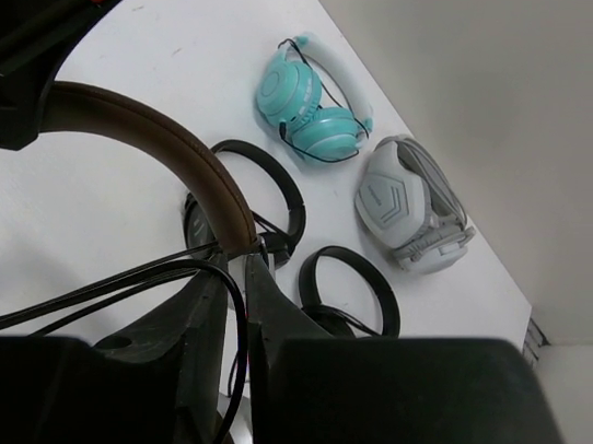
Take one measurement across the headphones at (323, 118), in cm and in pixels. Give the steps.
Actual size ≈ 16.6 cm
Edge pixels: (278, 50), (349, 157)
Size in the image = √((349 - 278)² + (157 - 50)²) = 128 px
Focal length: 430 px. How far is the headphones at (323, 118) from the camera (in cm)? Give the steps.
Depth = focal length × actual size / size in the image = 430 × 16.6 / 128 = 55.8 cm
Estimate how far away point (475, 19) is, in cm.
58.8
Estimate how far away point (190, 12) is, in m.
0.54
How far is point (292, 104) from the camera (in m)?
0.51
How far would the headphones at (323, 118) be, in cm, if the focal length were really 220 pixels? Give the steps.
Depth = focal length × actual size / size in the image = 220 × 16.6 / 128 = 28.5 cm
